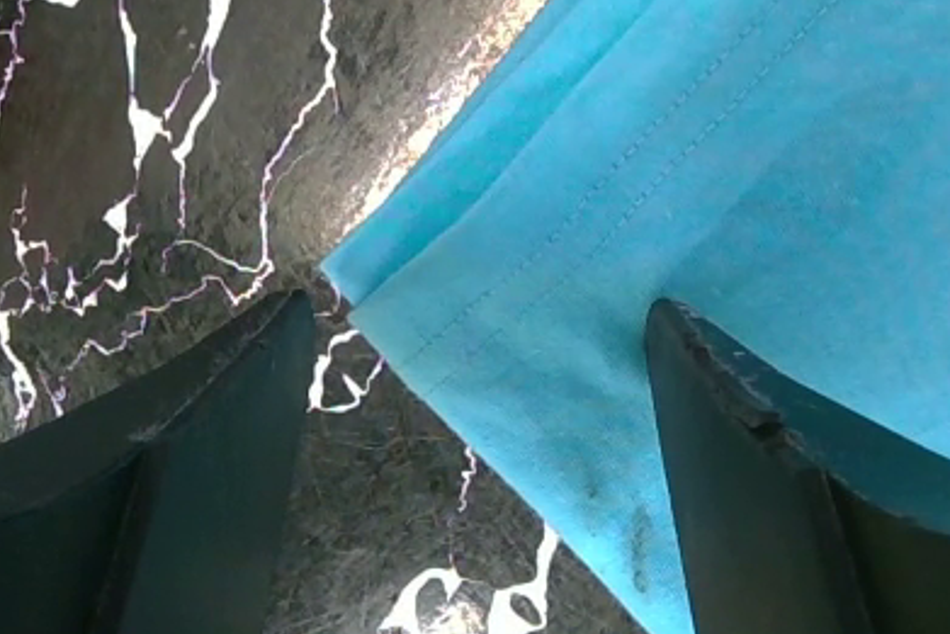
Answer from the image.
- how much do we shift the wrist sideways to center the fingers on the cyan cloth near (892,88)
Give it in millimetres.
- 58mm right or so.
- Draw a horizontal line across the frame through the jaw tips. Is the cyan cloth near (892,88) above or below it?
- In the frame, the cyan cloth near (892,88) is above the jaw tips.
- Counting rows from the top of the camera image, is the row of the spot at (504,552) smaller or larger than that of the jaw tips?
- The row number is larger for the spot at (504,552).
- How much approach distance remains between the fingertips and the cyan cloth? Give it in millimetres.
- The cyan cloth: 16mm.
